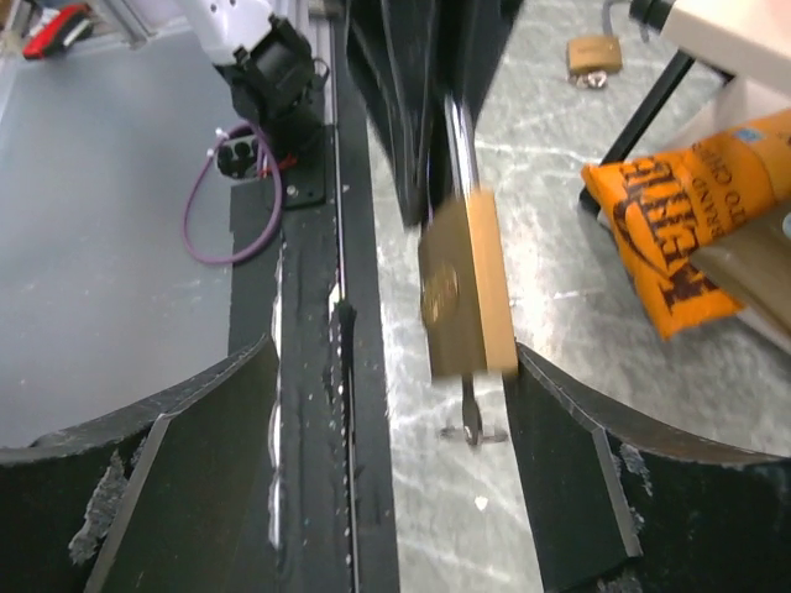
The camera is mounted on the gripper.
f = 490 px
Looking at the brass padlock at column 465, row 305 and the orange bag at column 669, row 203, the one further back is the orange bag.
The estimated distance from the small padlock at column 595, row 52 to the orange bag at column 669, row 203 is 24.6 centimetres.
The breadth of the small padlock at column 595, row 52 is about 5.8 centimetres.
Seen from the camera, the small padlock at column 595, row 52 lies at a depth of 54.9 centimetres.
